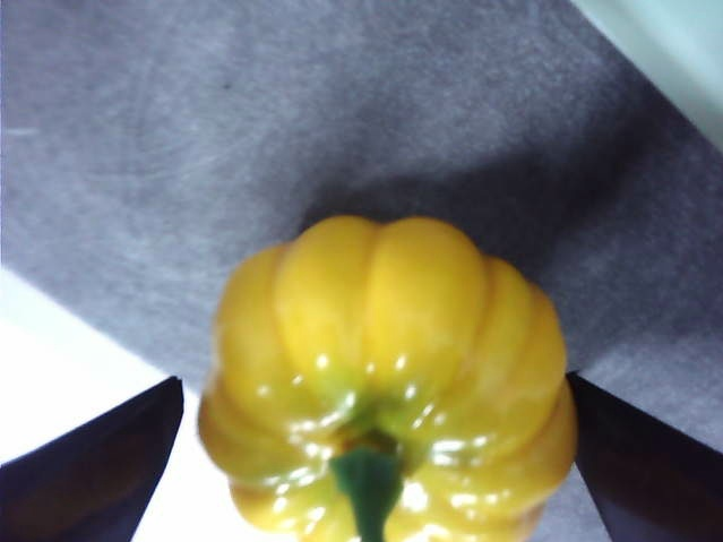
Tell me how far into the scene the yellow-orange pumpkin at (385, 341) sits, measured from the camera. Measure in inches. Answer: ~3.4in
I'm trying to figure out if the surface at (491, 163) or the surface at (318, 526) is closer to the camera. Which? Answer: the surface at (318, 526)
Of the surface at (708, 286) and the surface at (368, 512), which sits deeper in the scene? Answer: the surface at (708, 286)
Range to the surface at (57, 454)? Measure in inches. Answer: ~3.4in
What depth does the camera see the surface at (80, 478) at? Measure in inches. Answer: ~3.4in
How far is the surface at (573, 29) from me, looking through this camera? Measure in inches. Answer: ~4.3in
Please give distance of the surface at (80, 478) from the yellow-orange pumpkin at (385, 341). Measure in inches. Answer: ~2.2in
